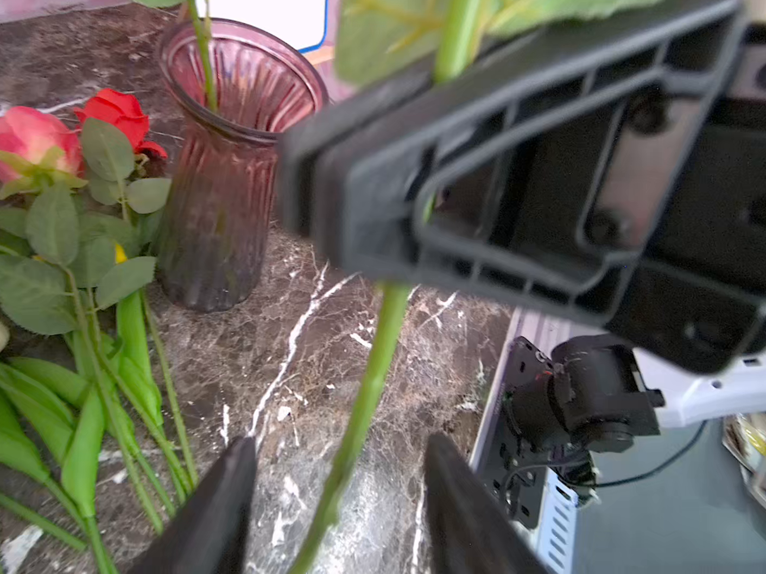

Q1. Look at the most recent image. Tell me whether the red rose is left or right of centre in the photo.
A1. left

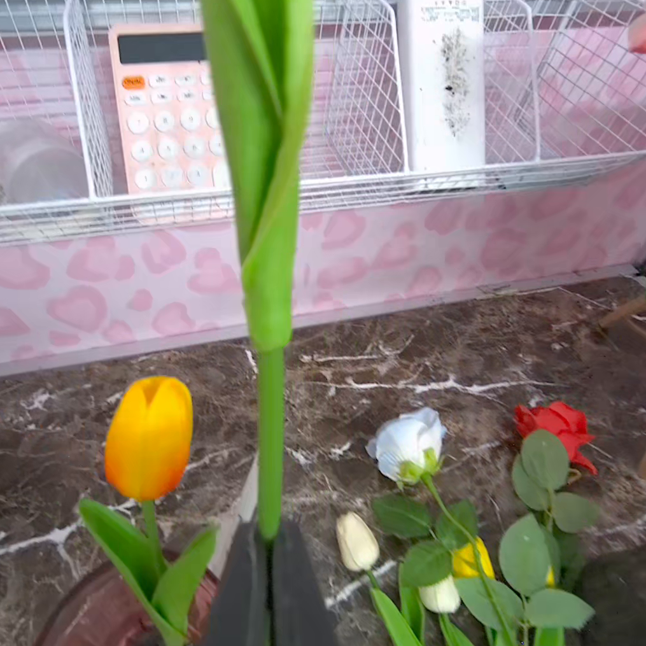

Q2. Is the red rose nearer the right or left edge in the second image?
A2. right

